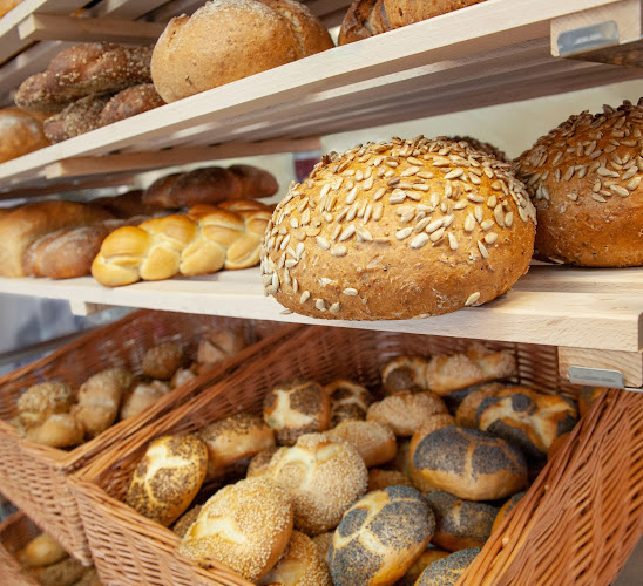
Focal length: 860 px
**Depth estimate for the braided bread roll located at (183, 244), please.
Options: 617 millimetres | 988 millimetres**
988 millimetres

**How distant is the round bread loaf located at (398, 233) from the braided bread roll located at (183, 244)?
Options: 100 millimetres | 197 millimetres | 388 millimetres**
388 millimetres

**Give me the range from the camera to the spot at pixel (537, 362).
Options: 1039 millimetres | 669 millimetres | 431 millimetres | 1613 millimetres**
1039 millimetres

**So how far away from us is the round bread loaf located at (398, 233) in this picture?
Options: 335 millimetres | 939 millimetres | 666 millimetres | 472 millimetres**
666 millimetres

